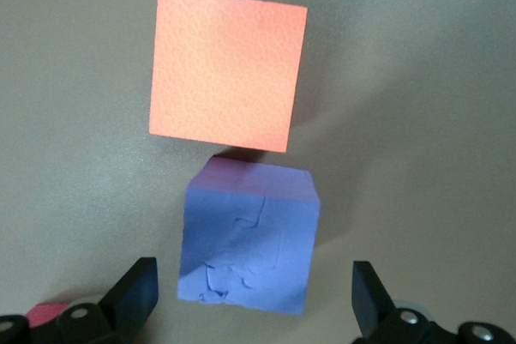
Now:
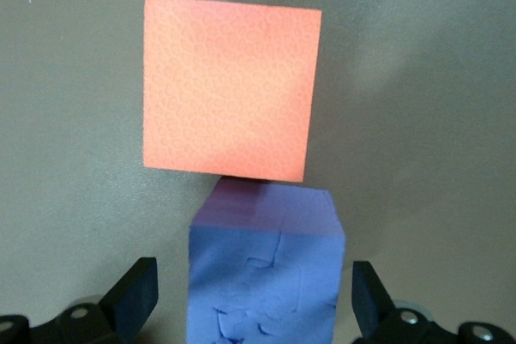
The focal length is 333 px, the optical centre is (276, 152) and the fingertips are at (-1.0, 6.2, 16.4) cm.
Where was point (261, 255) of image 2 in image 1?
[248, 216]
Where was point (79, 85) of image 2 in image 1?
[86, 65]
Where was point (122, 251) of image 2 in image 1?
[117, 221]
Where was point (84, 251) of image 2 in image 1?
[82, 220]
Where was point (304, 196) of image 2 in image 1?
[287, 173]
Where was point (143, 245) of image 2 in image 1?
[138, 216]
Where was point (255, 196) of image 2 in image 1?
[244, 171]
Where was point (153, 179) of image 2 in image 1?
[151, 155]
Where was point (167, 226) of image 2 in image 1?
[161, 199]
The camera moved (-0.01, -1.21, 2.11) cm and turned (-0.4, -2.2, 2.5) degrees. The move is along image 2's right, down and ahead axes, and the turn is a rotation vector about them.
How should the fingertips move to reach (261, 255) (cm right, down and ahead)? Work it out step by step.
Match in image 1: (248, 216)
Lens distortion: small
With the camera's turn undone = (248, 216) rotated by (0.4, 2.2, -2.5) degrees = (264, 214)
Disparity in y = 214 - 255 = -41 px
Pixels from centre = 214 - 152 = 62 px
Depth = (focal length × move down - pixels from centre × move ahead) / disparity = (333 × (-1.21) - 62 × 2.11) / (-41) = (-402.93 - 130.82) / (-41) = -533.75 / (-41) = 13.0 cm
Right of the camera = (x - centre x) × depth / focal length = (261 - 276) × 13.0 / 333 = -0.6 cm
Down from the camera = (y - centre y) × depth / focal length = (255 - 152) × 13.0 / 333 = 4.0 cm
From the fingertips = (right, down, depth) - fingertips = (-0.6, 4.0, 13.0) - (-1.0, 6.2, 16.4) = (0.4, -2.2, -3.4) cm
Would closing now pinch that exact spot? no
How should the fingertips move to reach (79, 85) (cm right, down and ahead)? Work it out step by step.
Match in image 1: (86, 65)
Lens distortion: small
With the camera's turn undone = (86, 65) rotated by (0.4, 2.2, -2.5) degrees = (99, 72)
Disparity in x = 99 - 79 = 20 px
Pixels from centre = 99 - 276 = -177 px
Depth = (focal length × move right - pixels from centre × move ahead) / disparity = (333 × (-0.01) - (-177) × 2.11) / 20 = (-3.33 - (-373.47)) / 20 = 370.14 / 20 = 18.5 cm
Right of the camera = (x - centre x) × depth / focal length = (79 - 276) × 18.5 / 333 = -10.9 cm
Down from the camera = (y - centre y) × depth / focal length = (85 - 152) × 18.5 / 333 = -3.7 cm
From the fingertips = (right, down, depth) - fingertips = (-10.9, -3.7, 18.5) - (-1.0, 6.2, 16.4) = (-9.9, -9.9, 2.1) cm
Would closing now pinch that exact spot? no
